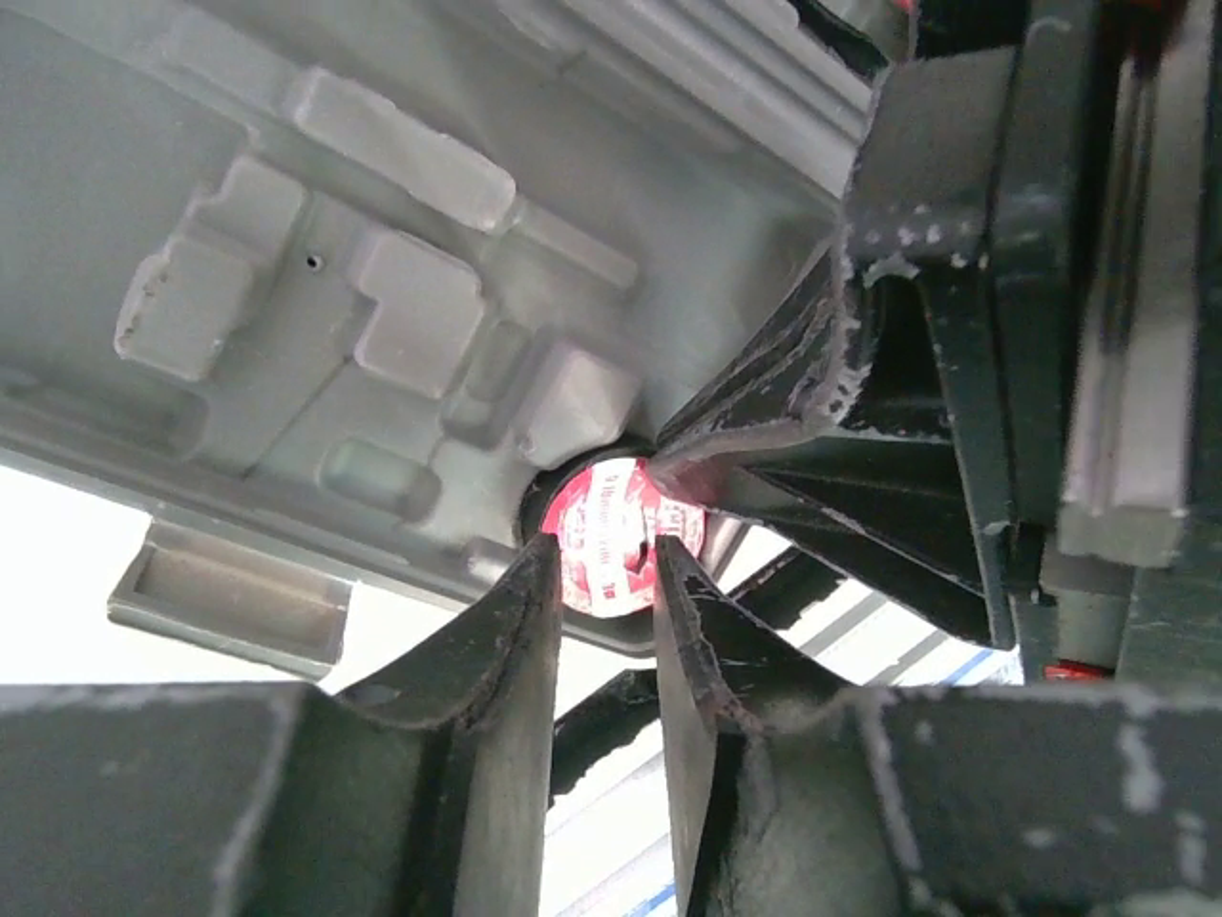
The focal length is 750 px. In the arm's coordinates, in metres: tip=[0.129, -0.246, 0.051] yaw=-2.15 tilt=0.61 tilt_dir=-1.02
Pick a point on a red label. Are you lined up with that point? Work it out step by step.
Red label: pixel (608, 514)
Going straight down, the gripper lands at: (579, 510)
Error right in the picture: about 0.007 m
Error up in the picture: about -0.003 m
Picture right, in the arm's axes = (cos(yaw), sin(yaw)) = (cos(-2.15), sin(-2.15)) = (-0.547, -0.837)
Picture up, in the arm's axes = (-sin(yaw), cos(yaw)) = (0.837, -0.547)
Move = error right * picture right + error up * picture up = 0.007 * (-0.547, -0.837) + (-0.003) * (0.837, -0.547) = (-0.006, -0.004) m
New position = tip + move = (0.129, -0.246) + (-0.006, -0.004) = (0.123, -0.250) m
Length of the move = sqrt((-0.006)^2 + (-0.004)^2) = 0.007 m
Lined up (within 0.02 m)? 0.007 < 0.02, so yes
